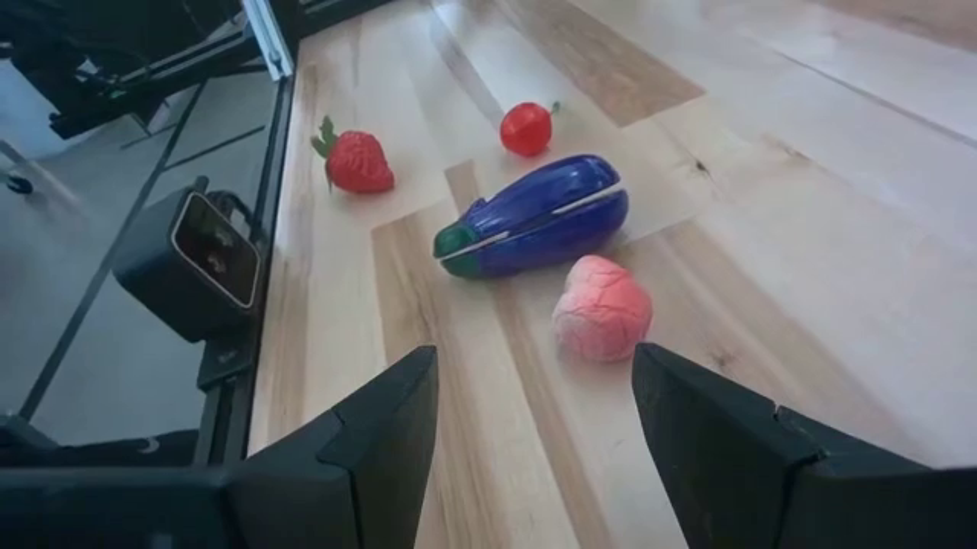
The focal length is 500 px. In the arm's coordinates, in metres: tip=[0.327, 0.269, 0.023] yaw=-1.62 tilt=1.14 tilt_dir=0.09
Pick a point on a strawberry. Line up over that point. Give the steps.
Strawberry: at (357, 170)
Spot straight below the gripper: (570, 445)
Error right in the image ~ -0.091 m
Error up in the image ~ 0.153 m
Image right, in the arm's axes = (cos(yaw), sin(yaw)) = (cos(-1.62), sin(-1.62)) = (-0.049, -0.999)
Image up, in the arm's axes = (-sin(yaw), cos(yaw)) = (0.999, -0.049)
Move = error right * image right + error up * image up = -0.091 * (-0.049, -0.999) + 0.153 * (0.999, -0.049) = (0.157, 0.083) m
New position = tip + move = (0.327, 0.269) + (0.157, 0.083) = (0.484, 0.352) m
Length of the move = sqrt(0.157**2 + 0.083**2) = 0.178 m
Already lined up (within 0.02 m)? 0.178 >= 0.02, so no
